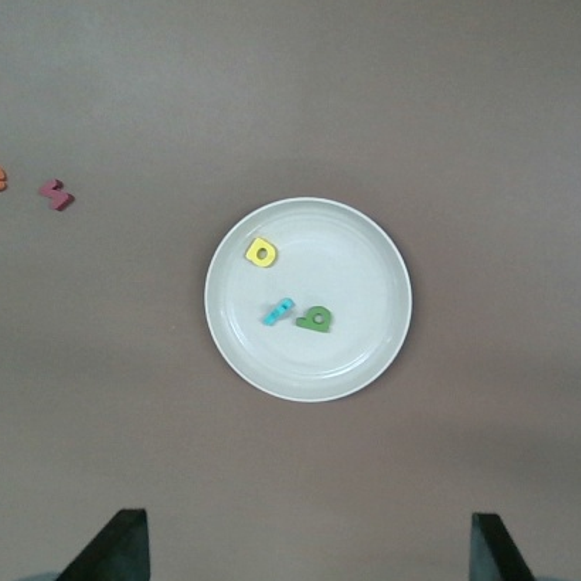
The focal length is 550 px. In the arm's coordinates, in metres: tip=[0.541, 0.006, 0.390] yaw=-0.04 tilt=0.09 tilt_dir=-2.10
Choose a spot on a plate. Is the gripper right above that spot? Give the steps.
Plate: at (336, 262)
Spot straight below the gripper: (352, 308)
Gap right in the image ~ -0.016 m
Gap up in the image ~ 0.045 m
Image right, in the arm's axes = (cos(yaw), sin(yaw)) = (cos(-0.04), sin(-0.04)) = (0.999, -0.040)
Image up, in the arm's axes = (-sin(yaw), cos(yaw)) = (0.040, 0.999)
Move = gap right * image right + gap up * image up = -0.016 * (0.999, -0.040) + 0.045 * (0.040, 0.999) = (-0.014, 0.046) m
Target = tip + move = (0.541, 0.006) + (-0.014, 0.046) = (0.527, 0.052) m
Length of the move = sqrt((-0.014)**2 + 0.046**2) = 0.048 m
Lined up (within 0.02 m)? 0.048 >= 0.02, so no
